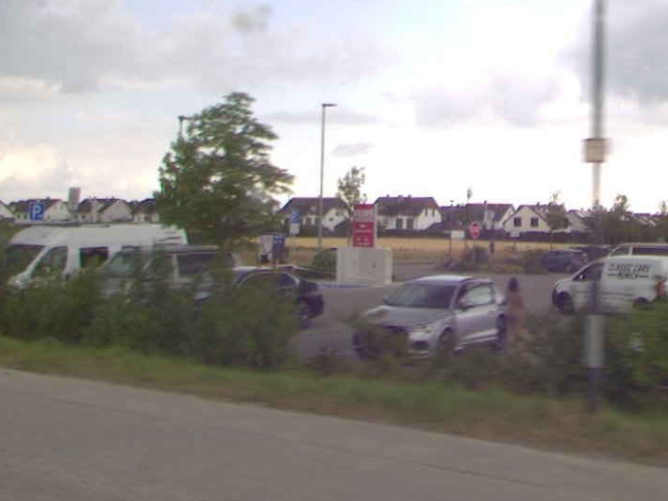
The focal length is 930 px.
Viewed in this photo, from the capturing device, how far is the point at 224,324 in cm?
1368

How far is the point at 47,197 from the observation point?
34.5m

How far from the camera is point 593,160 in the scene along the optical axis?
25.2 feet

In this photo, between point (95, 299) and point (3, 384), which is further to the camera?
point (95, 299)

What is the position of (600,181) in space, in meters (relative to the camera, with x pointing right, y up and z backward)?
(2.28, 0.56, -7.67)

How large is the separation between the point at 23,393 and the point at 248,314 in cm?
448

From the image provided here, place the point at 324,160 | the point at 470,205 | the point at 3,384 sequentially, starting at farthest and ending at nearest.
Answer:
the point at 470,205, the point at 324,160, the point at 3,384

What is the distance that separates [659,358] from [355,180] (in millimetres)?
53629

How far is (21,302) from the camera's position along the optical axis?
18442 millimetres

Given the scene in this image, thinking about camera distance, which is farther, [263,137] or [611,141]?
[263,137]

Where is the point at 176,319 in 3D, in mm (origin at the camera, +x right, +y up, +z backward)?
(-2527, -1089, -16063)

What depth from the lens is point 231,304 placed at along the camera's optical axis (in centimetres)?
1501

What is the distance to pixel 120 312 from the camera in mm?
17281

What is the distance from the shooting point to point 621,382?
11.1m

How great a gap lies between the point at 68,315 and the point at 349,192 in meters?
44.5

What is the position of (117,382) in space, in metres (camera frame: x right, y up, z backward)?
(-2.26, -1.36, -10.53)

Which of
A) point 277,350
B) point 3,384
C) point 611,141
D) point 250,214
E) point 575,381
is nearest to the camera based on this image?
point 611,141

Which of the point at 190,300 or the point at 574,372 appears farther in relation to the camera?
the point at 190,300

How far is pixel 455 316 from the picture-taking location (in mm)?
18165

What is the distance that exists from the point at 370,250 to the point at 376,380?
92.0 feet

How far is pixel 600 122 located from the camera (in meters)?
7.65

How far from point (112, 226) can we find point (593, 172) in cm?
2138

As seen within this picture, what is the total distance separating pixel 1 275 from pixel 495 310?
1033cm
